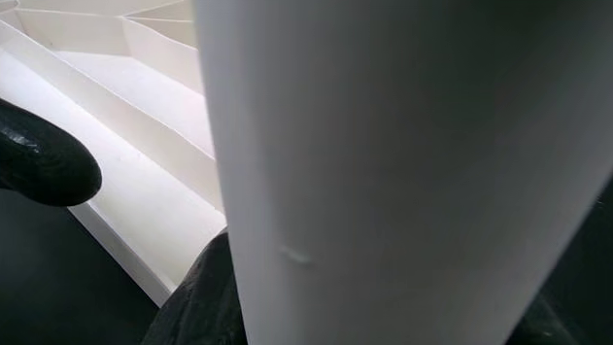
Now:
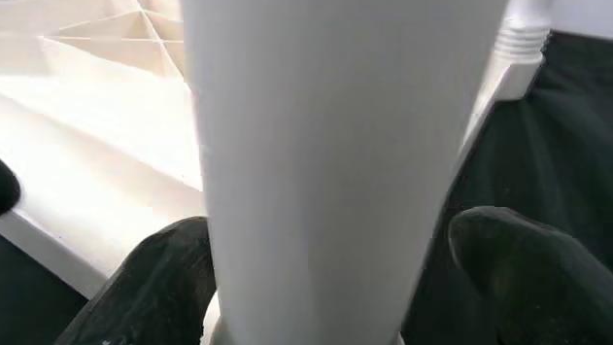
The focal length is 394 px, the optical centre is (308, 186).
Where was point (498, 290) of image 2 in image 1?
on the gripper
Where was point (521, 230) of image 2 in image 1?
on the gripper
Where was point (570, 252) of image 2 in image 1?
on the gripper
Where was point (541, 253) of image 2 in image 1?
on the gripper
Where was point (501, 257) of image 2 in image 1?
on the gripper
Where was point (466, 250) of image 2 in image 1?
on the gripper
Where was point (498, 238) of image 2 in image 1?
on the gripper
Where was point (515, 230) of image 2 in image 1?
on the gripper
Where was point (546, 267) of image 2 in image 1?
on the gripper
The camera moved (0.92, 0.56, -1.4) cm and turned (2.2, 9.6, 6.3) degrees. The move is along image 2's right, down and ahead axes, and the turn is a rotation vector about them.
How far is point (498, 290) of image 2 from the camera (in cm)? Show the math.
Same point in image 1: it moves with the camera, so can't triangulate
Estimated depth ≈ 7.9 cm
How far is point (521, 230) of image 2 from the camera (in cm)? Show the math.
Same point in image 1: it moves with the camera, so can't triangulate
Estimated depth ≈ 7.8 cm
